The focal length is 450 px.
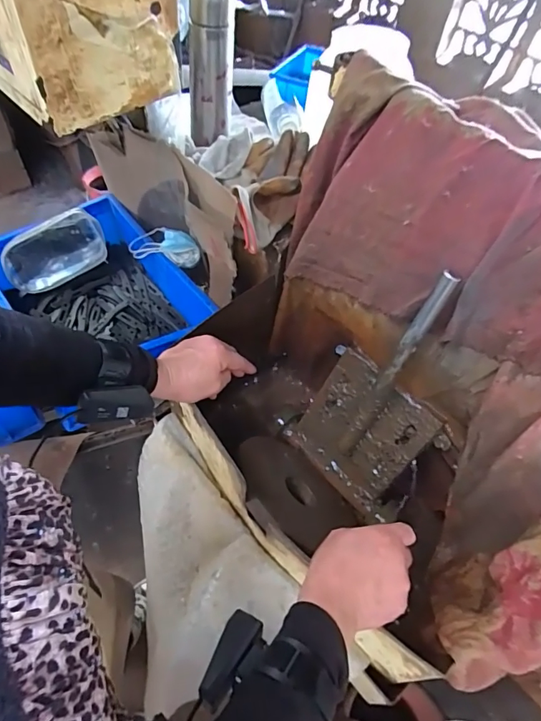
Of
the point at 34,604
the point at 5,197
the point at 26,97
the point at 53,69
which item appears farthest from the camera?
the point at 5,197

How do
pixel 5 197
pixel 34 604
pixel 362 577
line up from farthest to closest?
1. pixel 5 197
2. pixel 362 577
3. pixel 34 604

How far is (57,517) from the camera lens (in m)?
0.270

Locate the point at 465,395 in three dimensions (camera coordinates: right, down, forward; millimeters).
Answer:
(205, 42, 517)

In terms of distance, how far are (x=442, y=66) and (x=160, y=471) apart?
2632 mm

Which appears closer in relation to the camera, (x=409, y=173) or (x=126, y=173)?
(x=409, y=173)

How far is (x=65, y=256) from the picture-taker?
0.862 meters

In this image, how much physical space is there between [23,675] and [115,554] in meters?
1.134

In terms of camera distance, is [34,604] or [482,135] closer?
[34,604]

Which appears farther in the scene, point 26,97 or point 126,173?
point 126,173

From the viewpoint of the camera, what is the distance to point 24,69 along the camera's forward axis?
519 mm

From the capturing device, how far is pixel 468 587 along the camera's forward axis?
1.719 feet

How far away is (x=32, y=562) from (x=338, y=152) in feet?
1.831

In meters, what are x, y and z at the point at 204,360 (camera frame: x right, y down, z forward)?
(-0.083, 0.003, 0.519)

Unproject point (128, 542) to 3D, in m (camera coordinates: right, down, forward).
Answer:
(-0.419, 0.527, 1.236)

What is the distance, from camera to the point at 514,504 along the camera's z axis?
20.09 inches

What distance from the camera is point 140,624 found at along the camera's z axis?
1061mm

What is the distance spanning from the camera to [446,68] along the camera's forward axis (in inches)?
95.41

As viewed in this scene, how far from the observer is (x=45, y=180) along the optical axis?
2118 mm

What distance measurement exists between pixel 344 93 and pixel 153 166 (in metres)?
0.335

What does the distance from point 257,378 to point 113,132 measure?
465 mm

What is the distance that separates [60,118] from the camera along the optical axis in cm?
54.2

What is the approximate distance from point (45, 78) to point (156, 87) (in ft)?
0.494
